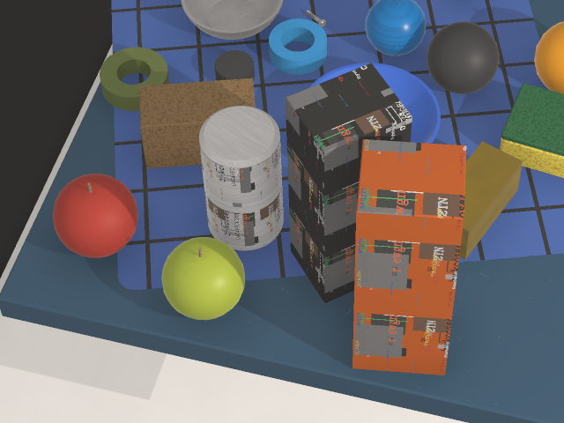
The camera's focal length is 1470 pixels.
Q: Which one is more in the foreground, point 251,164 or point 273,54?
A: Point 251,164
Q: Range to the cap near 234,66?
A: 1.38 metres
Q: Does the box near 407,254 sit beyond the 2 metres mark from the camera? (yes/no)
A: No
